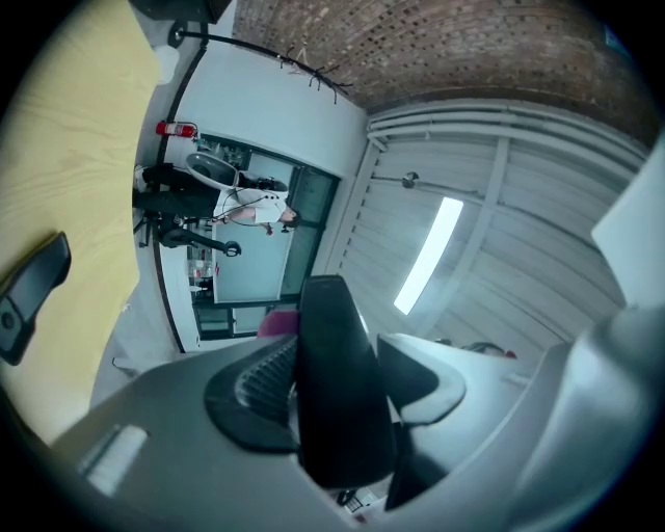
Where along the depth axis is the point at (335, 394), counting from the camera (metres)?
0.07 m
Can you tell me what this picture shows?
A sideways fisheye view from a gripper shows a pale yellow wooden surface with a black object on it, a person in a white top in the background, a brick wall and a white ceiling with a long light.
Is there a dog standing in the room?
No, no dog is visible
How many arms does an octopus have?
Eight
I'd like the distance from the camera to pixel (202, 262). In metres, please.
1.91 m
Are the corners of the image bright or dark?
Mostly dark
